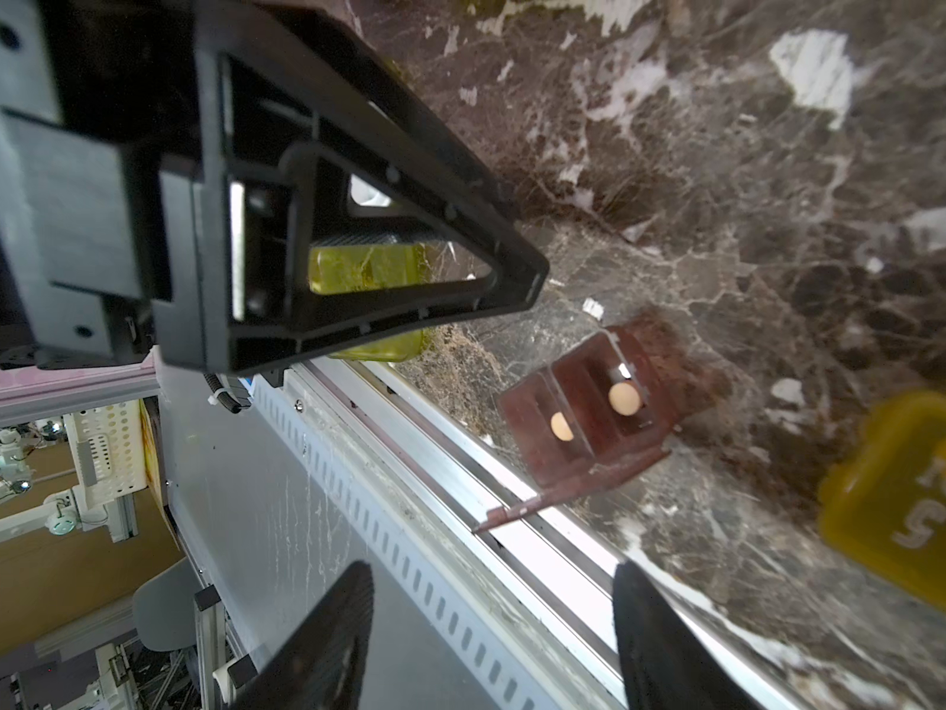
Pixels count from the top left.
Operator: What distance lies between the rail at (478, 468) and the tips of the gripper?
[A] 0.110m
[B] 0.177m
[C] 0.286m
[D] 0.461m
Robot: A
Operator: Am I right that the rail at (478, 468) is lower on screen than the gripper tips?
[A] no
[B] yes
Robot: A
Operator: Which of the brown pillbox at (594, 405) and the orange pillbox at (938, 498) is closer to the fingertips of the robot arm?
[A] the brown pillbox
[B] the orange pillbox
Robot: A
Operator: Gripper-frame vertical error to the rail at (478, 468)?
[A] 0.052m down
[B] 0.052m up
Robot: A
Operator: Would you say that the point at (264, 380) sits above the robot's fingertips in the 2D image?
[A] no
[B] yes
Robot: B
